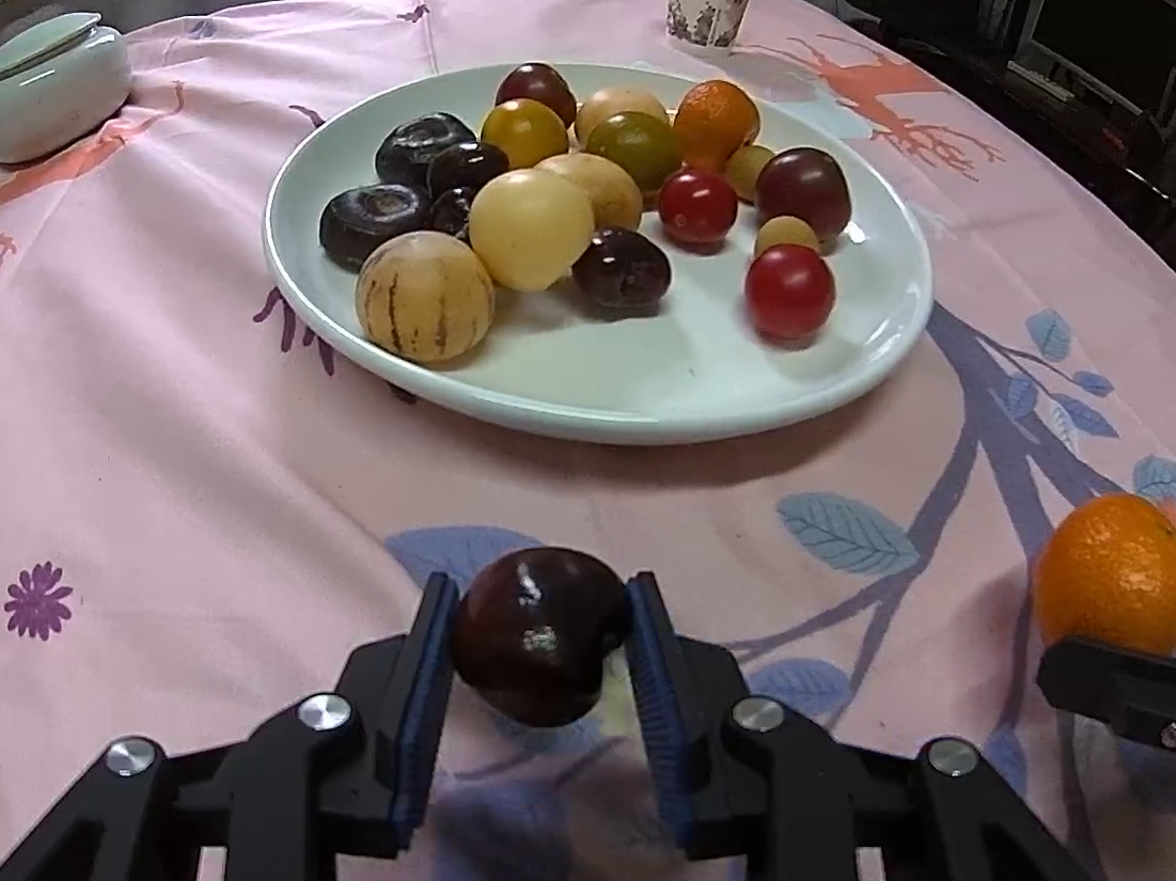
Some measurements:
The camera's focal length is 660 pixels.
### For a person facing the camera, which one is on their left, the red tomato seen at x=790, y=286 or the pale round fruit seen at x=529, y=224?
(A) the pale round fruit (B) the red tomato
B

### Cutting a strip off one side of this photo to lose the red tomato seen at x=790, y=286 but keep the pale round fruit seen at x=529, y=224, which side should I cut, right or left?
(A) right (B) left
A

